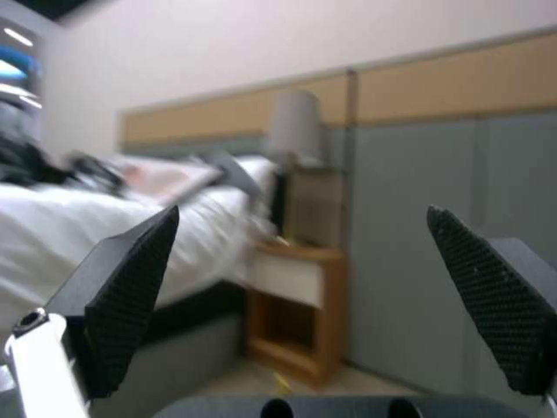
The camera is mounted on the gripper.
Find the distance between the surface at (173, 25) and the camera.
88.8 in

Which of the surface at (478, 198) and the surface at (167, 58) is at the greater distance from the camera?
the surface at (167, 58)

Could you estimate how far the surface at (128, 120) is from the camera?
101.7 in

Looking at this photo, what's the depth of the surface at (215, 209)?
43.4 in

